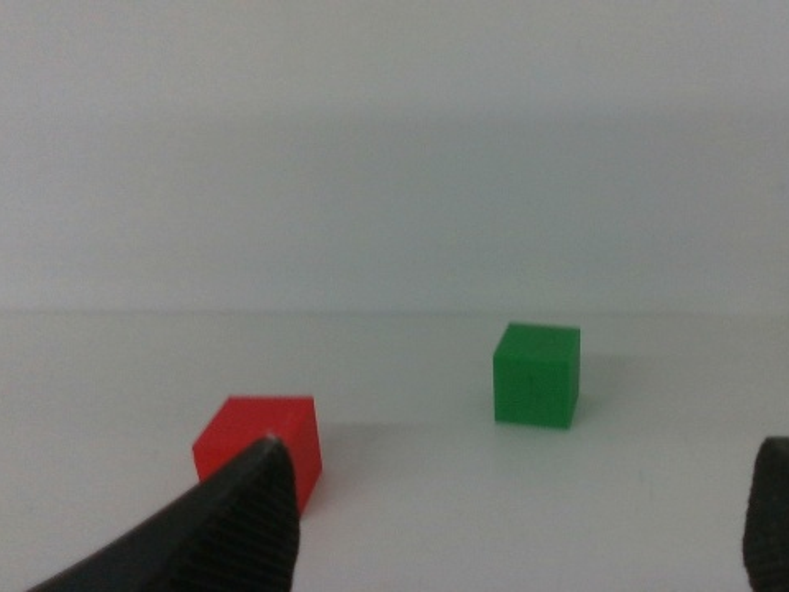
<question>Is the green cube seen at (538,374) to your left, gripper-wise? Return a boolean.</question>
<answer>false</answer>
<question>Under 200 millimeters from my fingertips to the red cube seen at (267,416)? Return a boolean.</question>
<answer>false</answer>
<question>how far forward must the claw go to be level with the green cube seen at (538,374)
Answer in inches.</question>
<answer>12.9 inches</answer>
